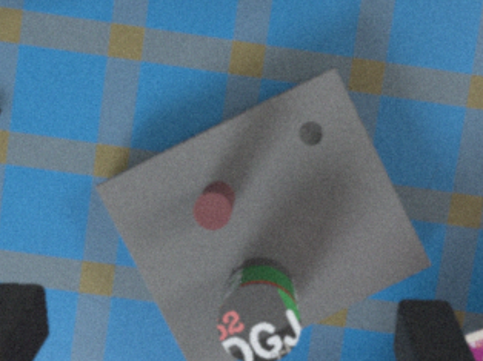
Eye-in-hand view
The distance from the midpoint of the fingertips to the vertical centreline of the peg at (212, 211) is 0.010 meters.
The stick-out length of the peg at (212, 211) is 0.024 meters.
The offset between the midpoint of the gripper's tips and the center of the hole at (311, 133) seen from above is 0.038 meters.
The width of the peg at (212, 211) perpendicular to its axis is 0.012 meters.
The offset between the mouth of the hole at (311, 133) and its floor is 0.004 meters.
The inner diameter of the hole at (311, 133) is 0.008 meters.
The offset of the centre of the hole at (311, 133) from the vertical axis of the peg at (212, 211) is 0.039 meters.
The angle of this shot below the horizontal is 81 deg.
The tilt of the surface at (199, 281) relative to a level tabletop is 0 deg.
